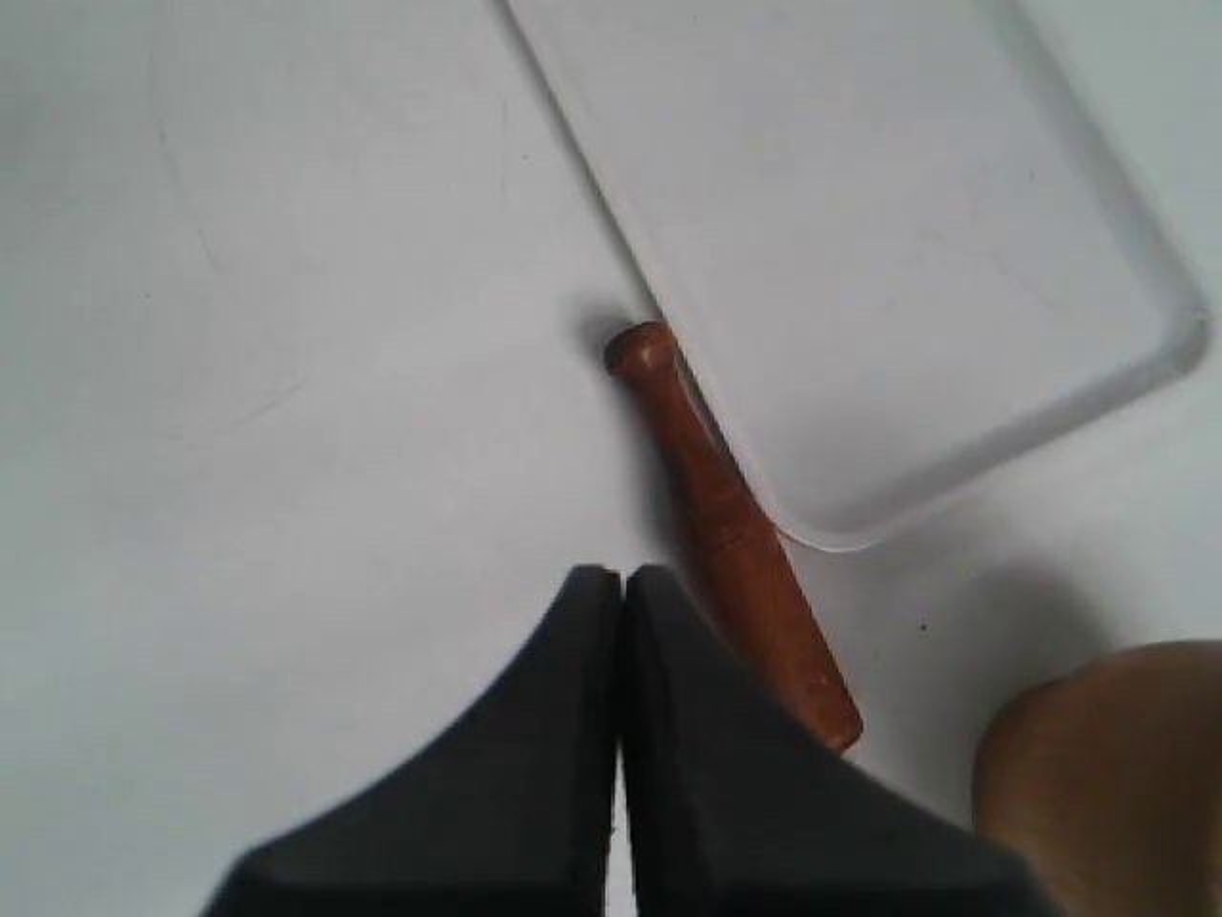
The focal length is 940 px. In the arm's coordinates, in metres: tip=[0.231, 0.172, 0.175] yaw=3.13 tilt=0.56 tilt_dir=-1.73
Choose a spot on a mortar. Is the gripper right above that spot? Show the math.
Mortar: at (1117, 784)
Where the gripper would land: (546, 632)
Error right in the image ≈ 0.138 m
Error up in the image ≈ -0.031 m
Image right, in the arm's axes = (cos(yaw), sin(yaw)) = (cos(3.13), sin(3.13)) = (-1.000, 0.012)
Image up, in the arm's axes = (-sin(yaw), cos(yaw)) = (-0.012, -1.000)
Move = error right · image right + error up · image up = 0.138 · (-1.000, 0.012) + (-0.031) · (-0.012, -1.000) = (-0.138, 0.033) m
Target = tip + move = (0.231, 0.172) + (-0.138, 0.033) = (0.093, 0.205) m
Distance to move = √((-0.138)² + 0.033²) = 0.142 m
Lined up (within 0.02 m)? 0.142 ≥ 0.02, so no
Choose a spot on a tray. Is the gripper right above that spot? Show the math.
Tray: at (860, 230)
Where the gripper would land: (546, 632)
Error right in the image ≈ 0.115 m
Error up in the image ≈ 0.151 m
Image right, in the arm's axes = (cos(yaw), sin(yaw)) = (cos(3.13), sin(3.13)) = (-1.000, 0.012)
Image up, in the arm's axes = (-sin(yaw), cos(yaw)) = (-0.012, -1.000)
Move = error right · image right + error up · image up = 0.115 · (-1.000, 0.012) + 0.151 · (-0.012, -1.000) = (-0.117, -0.150) m
Target = tip + move = (0.231, 0.172) + (-0.117, -0.150) = (0.114, 0.022) m
Distance to move = √((-0.117)² + (-0.150)²) = 0.190 m
Lined up (within 0.02 m)? 0.190 ≥ 0.02, so no
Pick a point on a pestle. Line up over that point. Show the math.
Pestle: at (730, 537)
Where the gripper would land: (546, 632)
Error right in the image ≈ 0.056 m
Error up in the image ≈ 0.031 m
Image right, in the arm's axes = (cos(yaw), sin(yaw)) = (cos(3.13), sin(3.13)) = (-1.000, 0.012)
Image up, in the arm's axes = (-sin(yaw), cos(yaw)) = (-0.012, -1.000)
Move = error right · image right + error up · image up = 0.056 · (-1.000, 0.012) + 0.031 · (-0.012, -1.000) = (-0.056, -0.030) m
Target = tip + move = (0.231, 0.172) + (-0.056, -0.030) = (0.175, 0.142) m
Distance to move = √((-0.056)² + (-0.030)²) = 0.064 m
Already lined up (within 0.02 m)? 0.064 ≥ 0.02, so no
